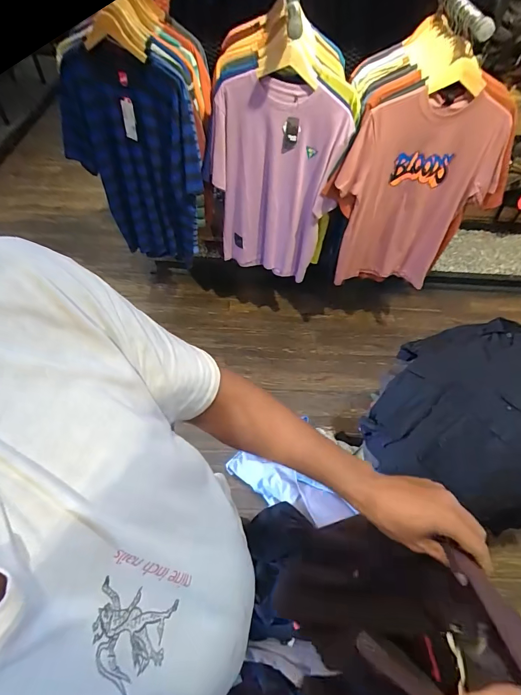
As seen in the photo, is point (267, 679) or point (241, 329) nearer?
point (267, 679)

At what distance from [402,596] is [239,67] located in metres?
1.431

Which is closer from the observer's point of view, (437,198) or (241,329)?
(437,198)

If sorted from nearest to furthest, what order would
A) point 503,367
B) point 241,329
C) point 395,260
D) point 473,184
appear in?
point 503,367
point 473,184
point 395,260
point 241,329

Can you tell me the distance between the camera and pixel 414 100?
0.980 meters

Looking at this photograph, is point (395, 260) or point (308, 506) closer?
point (308, 506)

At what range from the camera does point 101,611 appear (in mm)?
247

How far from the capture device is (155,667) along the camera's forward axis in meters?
0.281

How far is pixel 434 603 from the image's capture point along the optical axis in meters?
0.441

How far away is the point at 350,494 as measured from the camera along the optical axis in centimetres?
42.4

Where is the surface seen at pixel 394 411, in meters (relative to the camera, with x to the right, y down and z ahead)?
(0.395, 0.188, 1.064)

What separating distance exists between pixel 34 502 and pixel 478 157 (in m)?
1.370

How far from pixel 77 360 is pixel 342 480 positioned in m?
0.320

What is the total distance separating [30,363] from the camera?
243 mm

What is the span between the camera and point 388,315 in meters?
1.920

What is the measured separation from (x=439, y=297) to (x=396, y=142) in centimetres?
115.2

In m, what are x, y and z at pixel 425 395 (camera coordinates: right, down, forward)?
(0.472, 0.137, 1.036)

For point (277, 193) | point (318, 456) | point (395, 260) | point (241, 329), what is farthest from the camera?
point (241, 329)

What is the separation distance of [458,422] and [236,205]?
1.143m

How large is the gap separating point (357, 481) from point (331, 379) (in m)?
1.350

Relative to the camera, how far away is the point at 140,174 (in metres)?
1.517

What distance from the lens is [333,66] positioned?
1287 millimetres

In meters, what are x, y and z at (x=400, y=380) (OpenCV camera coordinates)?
(0.424, 0.101, 1.098)
